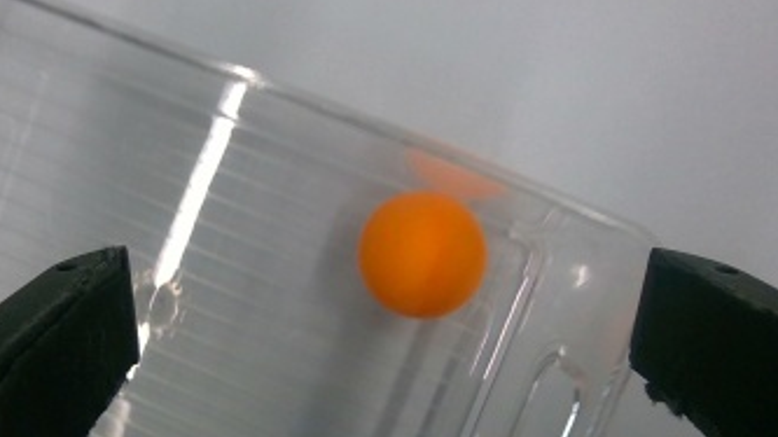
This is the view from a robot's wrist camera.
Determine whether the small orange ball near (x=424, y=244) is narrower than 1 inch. Nope.
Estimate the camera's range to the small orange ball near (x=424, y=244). ~5.9 inches.
